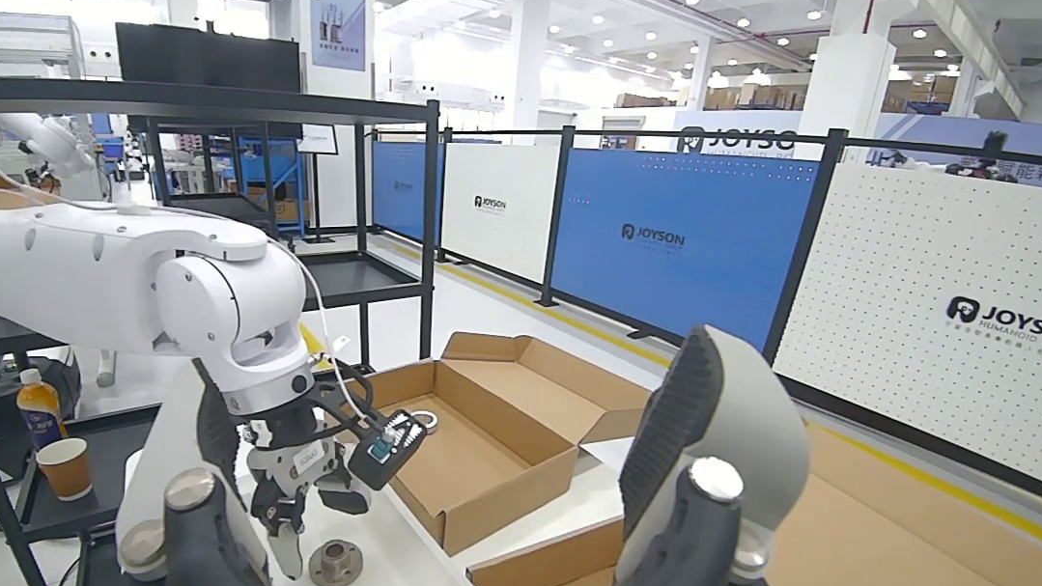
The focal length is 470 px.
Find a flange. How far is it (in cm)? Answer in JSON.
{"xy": [338, 564], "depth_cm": 43.7}
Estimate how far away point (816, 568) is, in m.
0.37
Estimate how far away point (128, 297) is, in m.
0.34
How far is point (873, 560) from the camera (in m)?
0.37
